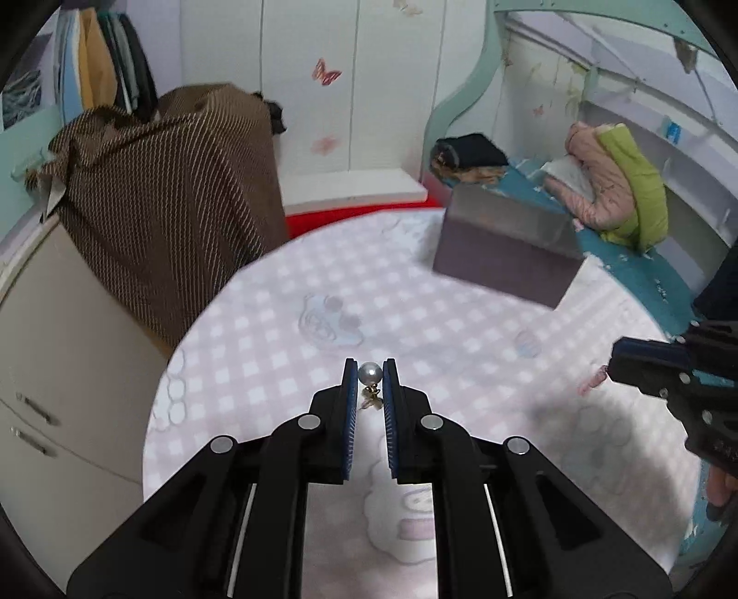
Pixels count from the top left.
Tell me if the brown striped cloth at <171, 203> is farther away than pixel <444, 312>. yes
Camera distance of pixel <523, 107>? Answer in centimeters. 117.0 centimeters
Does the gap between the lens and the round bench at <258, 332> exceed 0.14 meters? yes
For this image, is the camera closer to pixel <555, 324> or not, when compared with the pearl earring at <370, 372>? no
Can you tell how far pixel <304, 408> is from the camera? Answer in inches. 7.1 inches
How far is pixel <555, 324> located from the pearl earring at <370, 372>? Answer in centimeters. 21.8 centimeters
